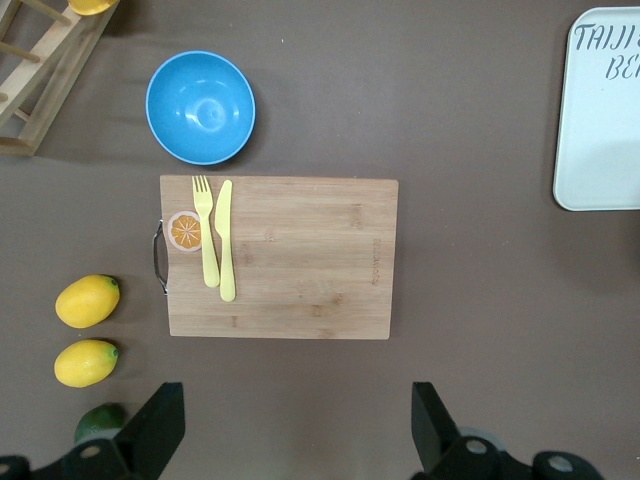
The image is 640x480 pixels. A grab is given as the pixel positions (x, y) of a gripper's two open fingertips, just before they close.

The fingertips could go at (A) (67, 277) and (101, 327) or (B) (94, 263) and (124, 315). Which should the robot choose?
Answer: A

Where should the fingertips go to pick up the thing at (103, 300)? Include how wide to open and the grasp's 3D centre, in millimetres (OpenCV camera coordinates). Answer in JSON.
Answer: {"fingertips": [[73, 274], [110, 323]], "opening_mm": 86, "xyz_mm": [-329, 78, 547]}

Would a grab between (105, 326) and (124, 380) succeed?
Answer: No

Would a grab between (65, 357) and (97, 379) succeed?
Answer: No

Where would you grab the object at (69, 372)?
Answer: [[77, 333], [96, 387]]

